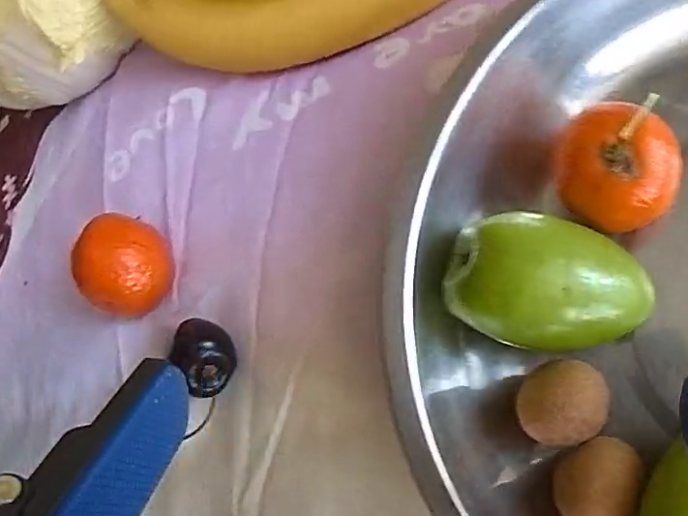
**Question:** For horizontal centring in the photo, must the green fruit at [539, 282] travel left or right?
**Answer:** left

**Question:** For grasp planning: is the width of the green fruit at [539, 282] more than 2cm? True or false?
**Answer:** true

